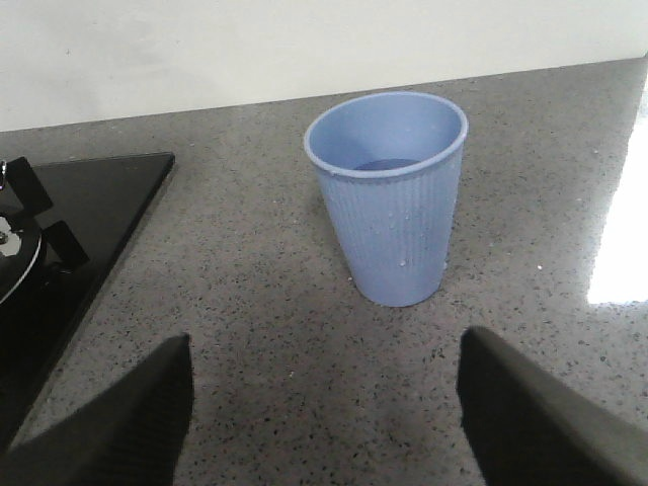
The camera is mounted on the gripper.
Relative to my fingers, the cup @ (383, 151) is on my right.
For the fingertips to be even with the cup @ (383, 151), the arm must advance 7.9 inches.
